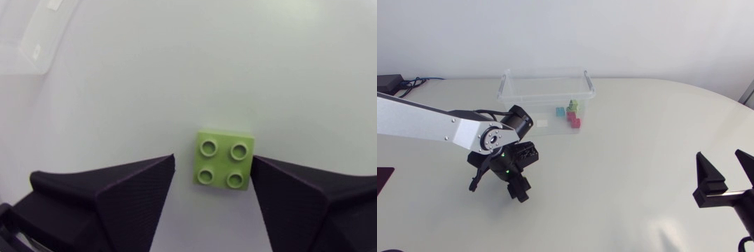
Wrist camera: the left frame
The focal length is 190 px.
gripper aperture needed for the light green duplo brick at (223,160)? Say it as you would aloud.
three centimetres
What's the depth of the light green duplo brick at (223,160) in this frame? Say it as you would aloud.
ten centimetres
